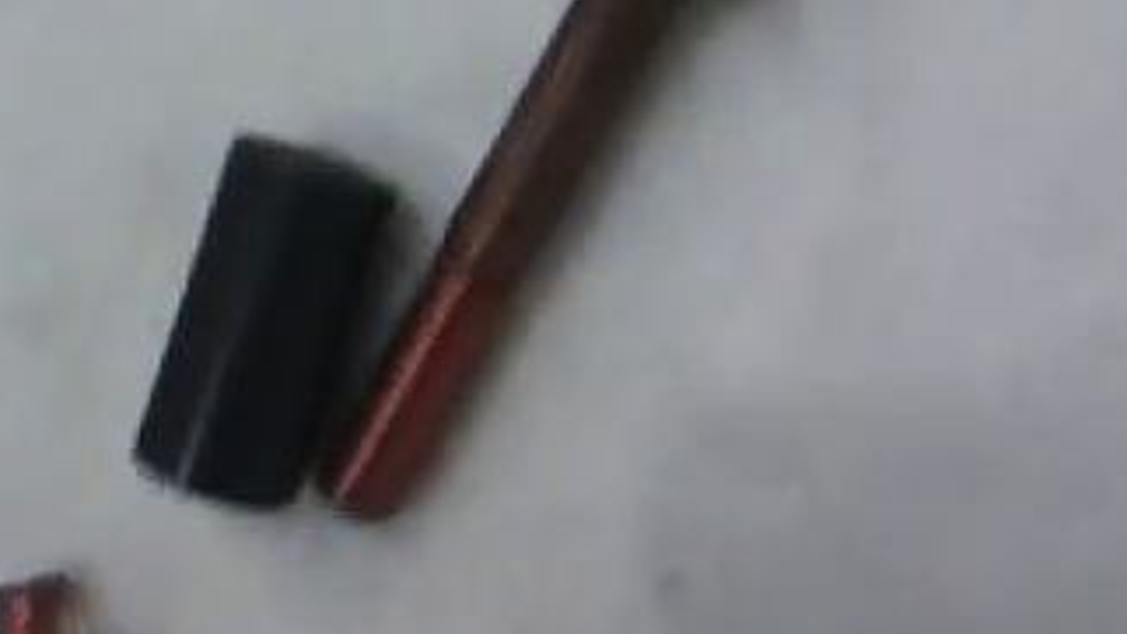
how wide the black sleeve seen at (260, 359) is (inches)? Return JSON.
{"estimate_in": 0.8}
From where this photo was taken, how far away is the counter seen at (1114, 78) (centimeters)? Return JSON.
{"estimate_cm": 15.9}
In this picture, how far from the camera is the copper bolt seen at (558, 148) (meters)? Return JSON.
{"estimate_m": 0.163}
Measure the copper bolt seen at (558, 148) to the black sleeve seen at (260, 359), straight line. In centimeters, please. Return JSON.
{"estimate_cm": 3.5}
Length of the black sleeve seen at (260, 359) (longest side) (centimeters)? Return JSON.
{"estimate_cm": 3.6}
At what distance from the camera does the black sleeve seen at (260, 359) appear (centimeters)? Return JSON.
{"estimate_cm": 16.7}
